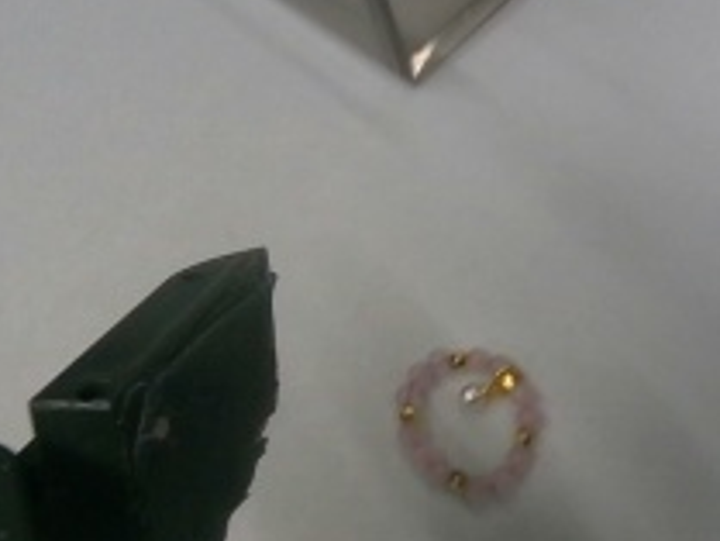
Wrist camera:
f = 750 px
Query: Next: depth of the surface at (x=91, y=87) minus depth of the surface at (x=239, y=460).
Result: 114 mm.
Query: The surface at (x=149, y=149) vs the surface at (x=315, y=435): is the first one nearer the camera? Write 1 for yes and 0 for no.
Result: 0
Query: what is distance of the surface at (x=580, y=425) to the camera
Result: 128 mm.
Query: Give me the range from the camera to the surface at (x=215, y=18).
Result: 207 mm.
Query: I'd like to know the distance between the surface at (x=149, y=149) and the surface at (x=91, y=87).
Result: 31 mm.
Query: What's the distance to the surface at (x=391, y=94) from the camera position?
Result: 178 mm.
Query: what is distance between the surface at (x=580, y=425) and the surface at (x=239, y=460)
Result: 65 mm.
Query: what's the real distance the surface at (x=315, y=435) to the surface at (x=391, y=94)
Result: 83 mm.
